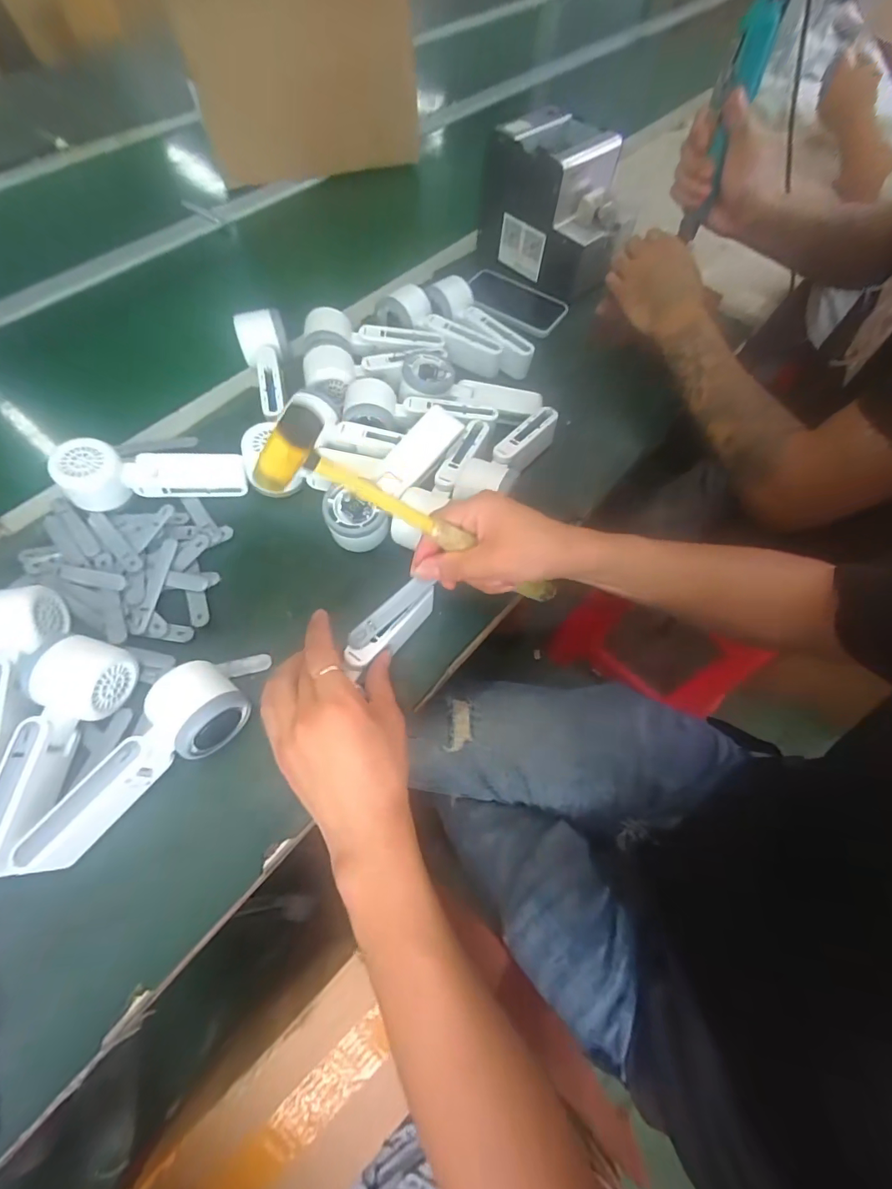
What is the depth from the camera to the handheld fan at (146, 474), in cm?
47.7
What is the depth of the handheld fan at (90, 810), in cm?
35.0
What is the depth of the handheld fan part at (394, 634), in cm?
39.1
